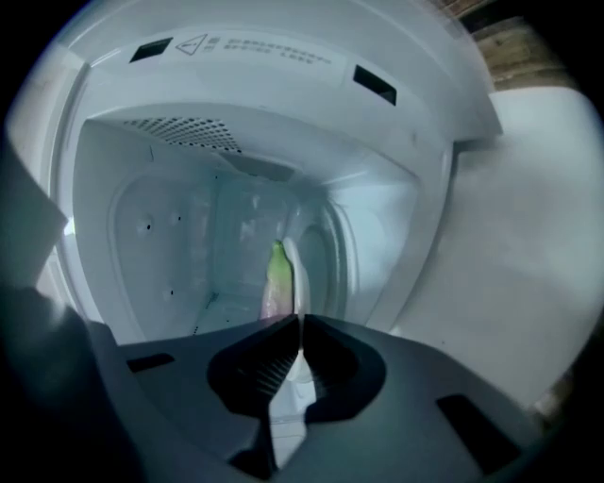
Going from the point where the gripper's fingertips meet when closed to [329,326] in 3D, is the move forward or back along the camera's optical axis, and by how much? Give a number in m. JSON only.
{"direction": "back", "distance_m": 0.027}

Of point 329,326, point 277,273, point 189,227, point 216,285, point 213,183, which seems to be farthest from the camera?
point 216,285

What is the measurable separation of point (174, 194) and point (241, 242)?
16.4cm

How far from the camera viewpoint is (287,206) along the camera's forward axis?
27.6 cm

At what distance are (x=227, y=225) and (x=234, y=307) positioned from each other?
0.184m

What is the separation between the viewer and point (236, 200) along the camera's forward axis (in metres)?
0.268

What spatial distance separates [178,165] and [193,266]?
0.183 m

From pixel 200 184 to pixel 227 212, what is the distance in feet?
0.266

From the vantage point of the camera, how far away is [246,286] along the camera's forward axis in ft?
1.053

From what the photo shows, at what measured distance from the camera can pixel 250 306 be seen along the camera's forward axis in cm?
30.8

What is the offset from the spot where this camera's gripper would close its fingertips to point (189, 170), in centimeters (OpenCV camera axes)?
(-15.8, -15.7, 5.6)

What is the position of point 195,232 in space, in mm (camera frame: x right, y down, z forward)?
(-196, -17, 226)

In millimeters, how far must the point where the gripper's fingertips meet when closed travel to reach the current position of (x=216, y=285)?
289

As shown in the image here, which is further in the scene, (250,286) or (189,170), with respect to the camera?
(250,286)

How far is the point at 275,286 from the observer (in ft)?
0.370

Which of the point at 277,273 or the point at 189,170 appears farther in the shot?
the point at 189,170

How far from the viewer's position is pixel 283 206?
27.8cm

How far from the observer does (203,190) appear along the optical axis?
219mm

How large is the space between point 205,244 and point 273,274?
0.233m

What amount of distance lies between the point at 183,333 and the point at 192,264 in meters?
0.128

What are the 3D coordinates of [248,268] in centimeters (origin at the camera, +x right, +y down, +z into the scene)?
(-12.3, 6.1, 31.0)

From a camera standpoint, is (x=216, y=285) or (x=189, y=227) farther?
(x=216, y=285)

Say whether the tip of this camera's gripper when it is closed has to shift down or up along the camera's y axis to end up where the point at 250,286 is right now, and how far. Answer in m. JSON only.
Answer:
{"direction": "down", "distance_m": 0.055}

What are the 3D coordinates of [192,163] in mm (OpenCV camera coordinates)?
(-162, -114, 162)

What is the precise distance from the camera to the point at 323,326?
0.082 metres

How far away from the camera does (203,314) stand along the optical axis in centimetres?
24.4

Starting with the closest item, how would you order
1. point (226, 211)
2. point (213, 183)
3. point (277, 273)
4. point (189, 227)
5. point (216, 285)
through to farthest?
point (277, 273)
point (189, 227)
point (213, 183)
point (226, 211)
point (216, 285)
